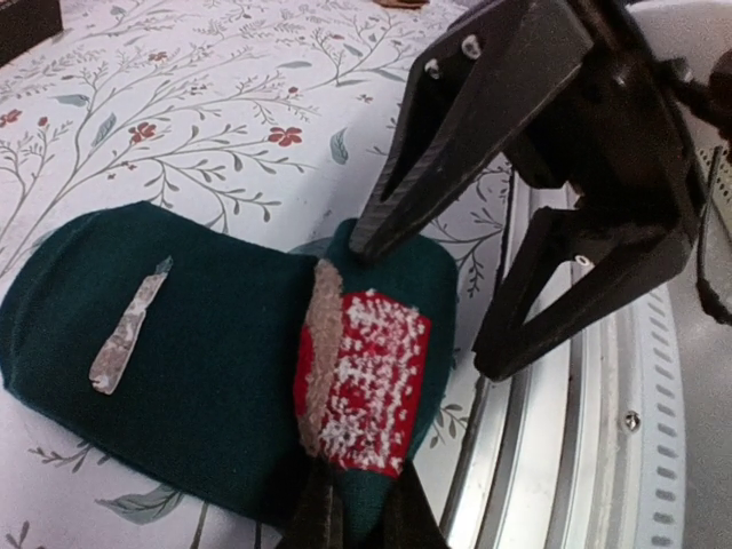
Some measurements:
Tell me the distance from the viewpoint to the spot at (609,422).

approx. 136 mm

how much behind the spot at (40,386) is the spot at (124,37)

approx. 129 mm

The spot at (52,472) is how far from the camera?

approx. 79 mm

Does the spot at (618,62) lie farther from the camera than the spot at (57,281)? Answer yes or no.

no

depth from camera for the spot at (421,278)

approx. 100 mm

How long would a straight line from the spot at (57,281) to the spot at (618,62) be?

approx. 181 mm

